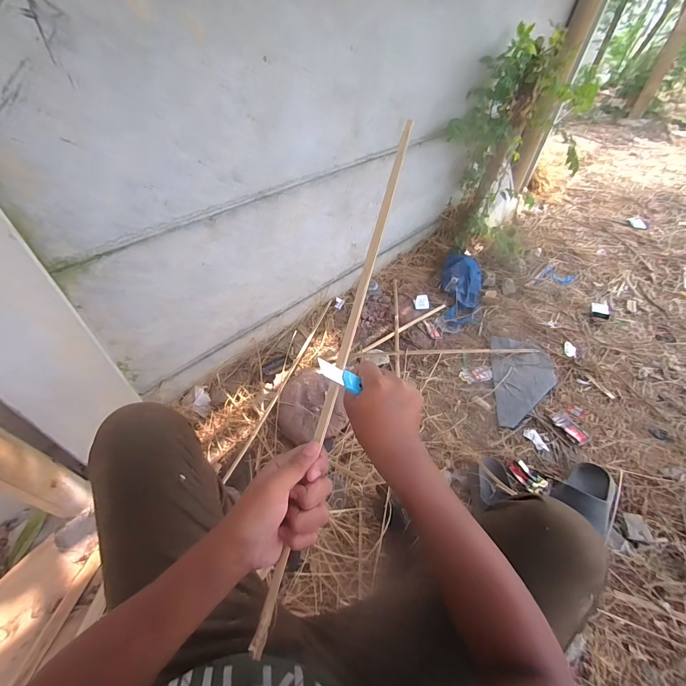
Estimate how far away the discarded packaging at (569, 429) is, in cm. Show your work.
Endpoints: (554, 414), (586, 443)
Real span ≈ 13.1 cm
Span in pixels = sqrt((586 - 554)^2 + (443 - 414)^2) = 43 px
Focal length ≈ 330 px
Distance = focal length * real span / span in pixels = 330 * 13.1 / 43 = 100.5 cm
